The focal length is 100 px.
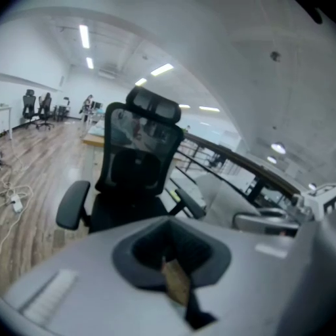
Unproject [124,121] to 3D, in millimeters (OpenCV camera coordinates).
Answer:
(-249, -269, 506)

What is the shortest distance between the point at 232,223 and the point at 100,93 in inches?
246.68

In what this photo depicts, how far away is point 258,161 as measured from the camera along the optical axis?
500.7 centimetres

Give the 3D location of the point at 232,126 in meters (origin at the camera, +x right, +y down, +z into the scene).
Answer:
(3.102, -1.993, 4.111)

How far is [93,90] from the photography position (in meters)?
3.416

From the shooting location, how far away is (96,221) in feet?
1.265

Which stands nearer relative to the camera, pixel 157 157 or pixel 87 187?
pixel 87 187

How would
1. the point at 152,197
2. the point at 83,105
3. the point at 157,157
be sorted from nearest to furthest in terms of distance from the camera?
the point at 157,157 < the point at 152,197 < the point at 83,105

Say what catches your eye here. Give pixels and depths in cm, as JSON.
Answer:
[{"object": "chair", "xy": [136, 165], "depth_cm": 59.5}]

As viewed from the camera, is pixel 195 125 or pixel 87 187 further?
pixel 195 125

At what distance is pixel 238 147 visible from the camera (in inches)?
172.91

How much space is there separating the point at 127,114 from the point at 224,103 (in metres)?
2.557

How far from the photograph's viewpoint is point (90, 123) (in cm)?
383.0

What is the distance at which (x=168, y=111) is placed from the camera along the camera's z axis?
23.46 inches

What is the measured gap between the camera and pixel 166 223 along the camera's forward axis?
96 millimetres

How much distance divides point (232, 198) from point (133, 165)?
54.6 centimetres

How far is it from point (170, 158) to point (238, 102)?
9.439 ft

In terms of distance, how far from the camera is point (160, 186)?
727 mm
